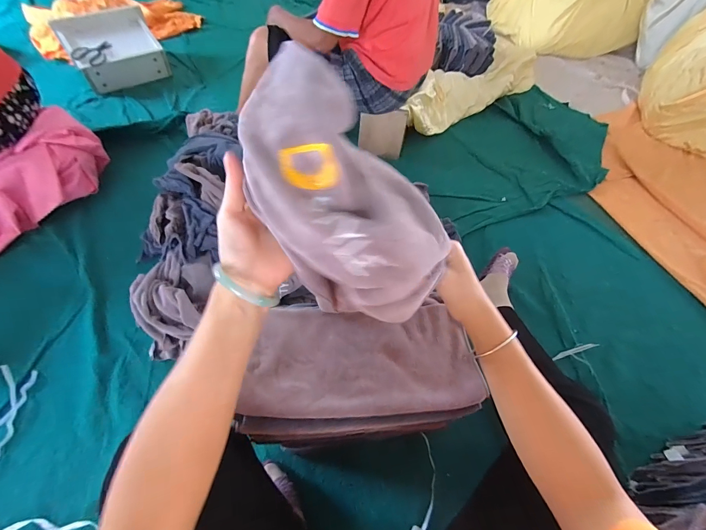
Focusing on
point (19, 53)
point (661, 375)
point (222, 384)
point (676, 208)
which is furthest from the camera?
point (19, 53)

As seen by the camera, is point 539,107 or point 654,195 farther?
point 539,107

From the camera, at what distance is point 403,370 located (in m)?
0.45

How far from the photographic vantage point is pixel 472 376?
46.4 cm

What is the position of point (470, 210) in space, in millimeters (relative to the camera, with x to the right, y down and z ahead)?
(415, -193, 1113)

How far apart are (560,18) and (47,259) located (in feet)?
8.33

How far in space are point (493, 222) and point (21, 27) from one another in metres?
2.57

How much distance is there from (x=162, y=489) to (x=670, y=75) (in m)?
2.05

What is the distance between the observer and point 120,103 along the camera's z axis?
1.35 metres

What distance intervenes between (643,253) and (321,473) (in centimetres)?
118.2

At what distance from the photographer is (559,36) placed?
1.76 m

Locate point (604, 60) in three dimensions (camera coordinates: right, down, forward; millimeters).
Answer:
(1408, -1147, 1756)

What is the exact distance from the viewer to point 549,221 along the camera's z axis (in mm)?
1102

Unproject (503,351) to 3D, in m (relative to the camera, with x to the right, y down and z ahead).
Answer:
(0.170, 0.098, 0.355)

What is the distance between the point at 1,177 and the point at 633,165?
7.218 feet

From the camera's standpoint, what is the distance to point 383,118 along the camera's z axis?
1.13 metres

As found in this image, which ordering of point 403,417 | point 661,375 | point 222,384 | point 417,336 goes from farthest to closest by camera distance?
1. point 661,375
2. point 417,336
3. point 403,417
4. point 222,384

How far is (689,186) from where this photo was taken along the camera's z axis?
1234 mm

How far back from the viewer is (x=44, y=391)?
712 millimetres

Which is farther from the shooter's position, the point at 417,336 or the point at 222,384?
the point at 417,336

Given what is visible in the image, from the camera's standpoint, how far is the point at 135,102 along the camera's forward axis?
1.36 meters

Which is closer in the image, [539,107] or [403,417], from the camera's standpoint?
[403,417]

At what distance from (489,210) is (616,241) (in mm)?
423
